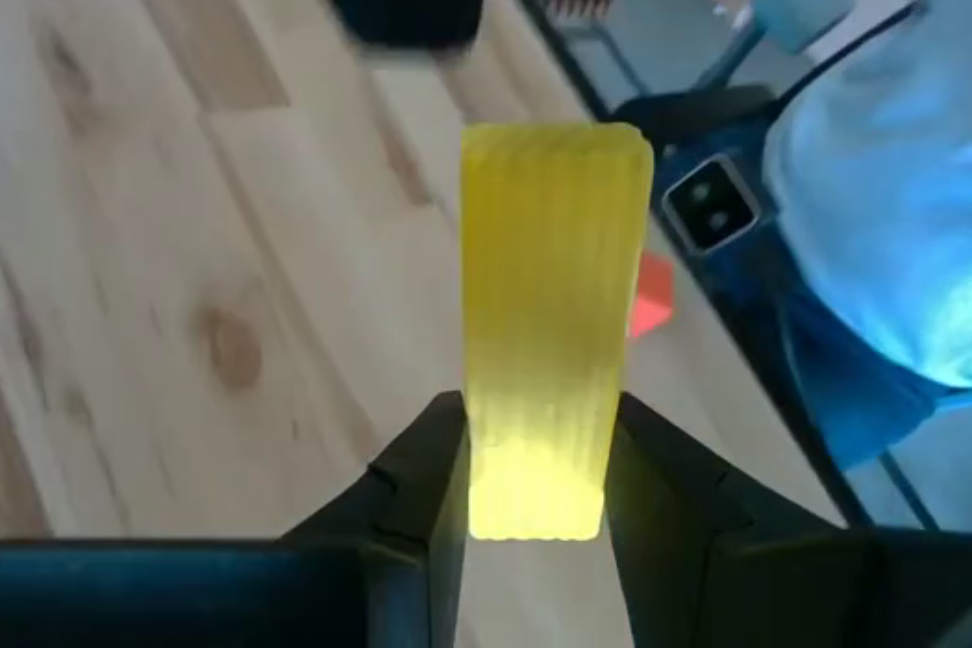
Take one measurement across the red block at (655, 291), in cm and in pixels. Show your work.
True size ≈ 3.6 cm
Edges: (649, 329), (662, 258)
Apparent size = sqrt((662 - 649)^2 + (329 - 258)^2) = 72 px
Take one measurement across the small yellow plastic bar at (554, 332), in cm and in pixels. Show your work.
True size ≈ 2.3 cm
Edges: (465, 332), (626, 332)
Apparent size = 626 - 465 = 161 px
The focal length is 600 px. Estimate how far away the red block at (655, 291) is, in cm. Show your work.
Distance = focal length * true size / apparent size = 600 * 3.6 / 72 = 30.0 cm
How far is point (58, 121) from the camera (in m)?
0.21
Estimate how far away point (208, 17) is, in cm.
26.5
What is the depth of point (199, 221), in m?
0.22
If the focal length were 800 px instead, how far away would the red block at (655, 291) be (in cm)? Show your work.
Distance = focal length * true size / apparent size = 800 * 3.6 / 72 = 40.0 cm
